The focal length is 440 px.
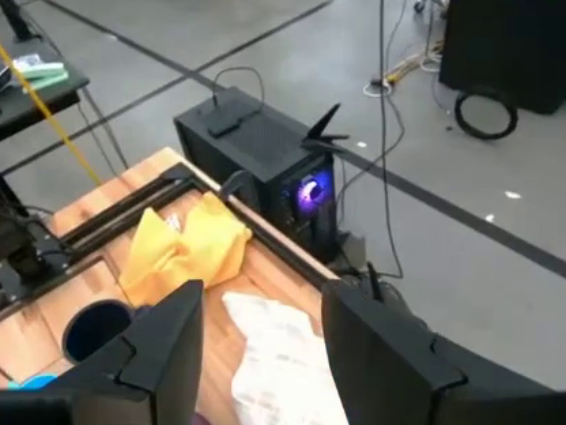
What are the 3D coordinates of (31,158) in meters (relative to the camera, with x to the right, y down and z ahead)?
(-1.690, -0.365, 2.805)

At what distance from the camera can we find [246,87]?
3.113 m

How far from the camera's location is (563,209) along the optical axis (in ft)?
6.455

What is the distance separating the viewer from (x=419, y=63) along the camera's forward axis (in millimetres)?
2958

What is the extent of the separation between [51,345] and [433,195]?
1775 millimetres

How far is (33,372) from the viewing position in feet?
2.207

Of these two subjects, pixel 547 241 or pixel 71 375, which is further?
pixel 547 241

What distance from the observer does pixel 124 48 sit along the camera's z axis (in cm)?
392.3

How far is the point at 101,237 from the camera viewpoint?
86.5 centimetres

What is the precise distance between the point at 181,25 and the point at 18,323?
12.825 ft

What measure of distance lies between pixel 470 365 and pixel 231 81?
3324mm

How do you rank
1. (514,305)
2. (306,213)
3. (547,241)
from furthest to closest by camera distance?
(547,241), (514,305), (306,213)

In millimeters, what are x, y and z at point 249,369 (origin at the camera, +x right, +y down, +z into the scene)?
(-47, 220, 613)

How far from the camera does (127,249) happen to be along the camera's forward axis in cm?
84.8

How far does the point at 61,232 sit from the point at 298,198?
692 mm

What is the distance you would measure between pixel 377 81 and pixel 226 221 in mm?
2368

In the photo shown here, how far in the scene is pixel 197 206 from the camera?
0.873m

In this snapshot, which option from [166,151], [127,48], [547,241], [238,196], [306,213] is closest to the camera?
[238,196]

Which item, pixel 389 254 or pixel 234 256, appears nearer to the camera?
pixel 234 256

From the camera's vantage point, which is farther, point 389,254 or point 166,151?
point 389,254

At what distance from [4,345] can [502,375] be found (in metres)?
0.855

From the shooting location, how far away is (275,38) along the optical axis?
361.9 cm

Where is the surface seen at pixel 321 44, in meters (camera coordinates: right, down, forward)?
(0.280, -1.261, 3.416)
